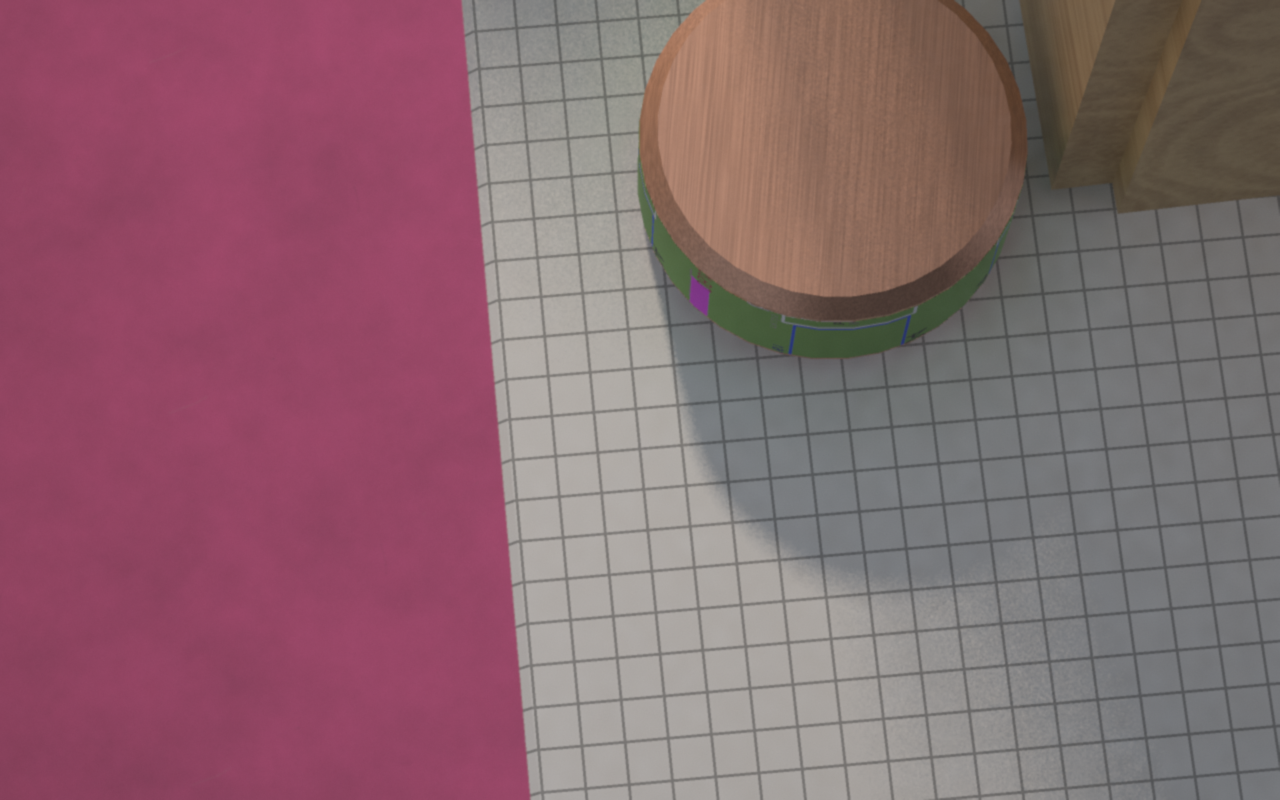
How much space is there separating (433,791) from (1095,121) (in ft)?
3.109

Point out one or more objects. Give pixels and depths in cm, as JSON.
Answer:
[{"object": "can", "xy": [830, 168], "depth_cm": 79.1}]

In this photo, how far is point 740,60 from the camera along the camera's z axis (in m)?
0.799

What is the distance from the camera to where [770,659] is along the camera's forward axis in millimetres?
794

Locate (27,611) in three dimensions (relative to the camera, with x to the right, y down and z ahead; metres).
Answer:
(-0.286, 0.099, 1.706)

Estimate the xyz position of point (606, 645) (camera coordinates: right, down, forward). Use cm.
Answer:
(-0.7, 5.3, 79.5)

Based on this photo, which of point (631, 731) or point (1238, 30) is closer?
point (1238, 30)

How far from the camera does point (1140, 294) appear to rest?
0.821 m

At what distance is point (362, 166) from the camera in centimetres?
177.5

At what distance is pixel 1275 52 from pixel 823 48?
0.105 m

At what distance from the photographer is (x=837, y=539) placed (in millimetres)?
803

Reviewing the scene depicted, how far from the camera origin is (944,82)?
0.798 metres

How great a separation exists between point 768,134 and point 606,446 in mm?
78

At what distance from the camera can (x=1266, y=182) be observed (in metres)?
0.819

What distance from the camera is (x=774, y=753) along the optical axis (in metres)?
0.788
